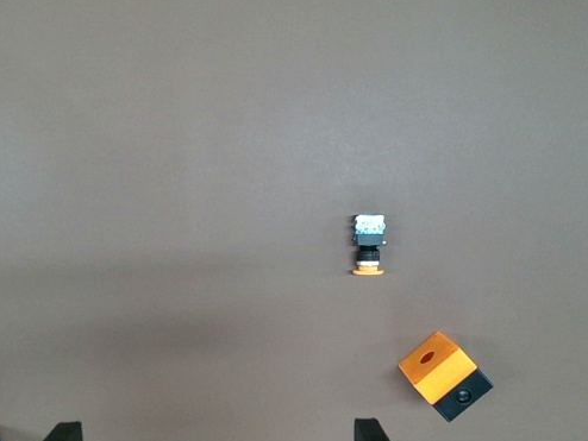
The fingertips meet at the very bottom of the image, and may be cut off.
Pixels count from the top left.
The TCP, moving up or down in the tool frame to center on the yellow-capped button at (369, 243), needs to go 34 millimeters up.
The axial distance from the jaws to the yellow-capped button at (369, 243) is 417 millimeters.
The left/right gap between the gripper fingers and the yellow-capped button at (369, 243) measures 165 millimeters right.
